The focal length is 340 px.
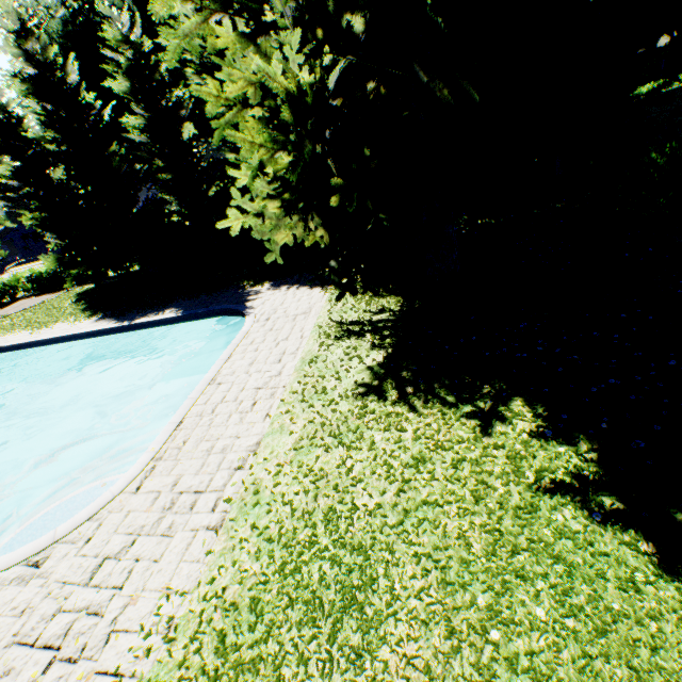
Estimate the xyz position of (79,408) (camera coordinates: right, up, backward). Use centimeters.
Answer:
(-1135, -294, -1480)

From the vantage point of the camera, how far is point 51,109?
1812 cm

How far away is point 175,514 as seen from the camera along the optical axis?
18.6 ft

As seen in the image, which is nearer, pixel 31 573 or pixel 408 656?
pixel 408 656

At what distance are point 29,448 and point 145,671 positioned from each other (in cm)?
1346

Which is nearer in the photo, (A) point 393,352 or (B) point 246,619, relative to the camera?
(B) point 246,619

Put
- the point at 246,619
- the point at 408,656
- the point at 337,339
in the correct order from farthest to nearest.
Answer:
the point at 337,339 → the point at 246,619 → the point at 408,656

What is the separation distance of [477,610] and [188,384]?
12590 mm

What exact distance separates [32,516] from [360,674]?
8247 mm

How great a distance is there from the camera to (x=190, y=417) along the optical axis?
26.0ft

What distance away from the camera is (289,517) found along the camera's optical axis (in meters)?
5.10

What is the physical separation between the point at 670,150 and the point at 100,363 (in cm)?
2402

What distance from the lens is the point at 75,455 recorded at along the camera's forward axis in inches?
459

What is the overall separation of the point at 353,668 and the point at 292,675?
2.15 feet

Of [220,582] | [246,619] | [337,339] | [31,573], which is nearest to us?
[246,619]

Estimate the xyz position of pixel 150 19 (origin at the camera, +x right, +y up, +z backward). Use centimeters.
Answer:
(-1761, 2974, -3156)

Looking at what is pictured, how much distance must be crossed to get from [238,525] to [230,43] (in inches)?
335

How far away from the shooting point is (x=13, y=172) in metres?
19.4

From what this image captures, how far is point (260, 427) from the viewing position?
6984 millimetres

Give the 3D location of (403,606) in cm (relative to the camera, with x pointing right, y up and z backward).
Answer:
(69, -295, -378)

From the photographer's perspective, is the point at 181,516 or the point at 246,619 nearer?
the point at 246,619

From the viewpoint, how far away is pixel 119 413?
13234mm

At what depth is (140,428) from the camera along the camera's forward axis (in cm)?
1184
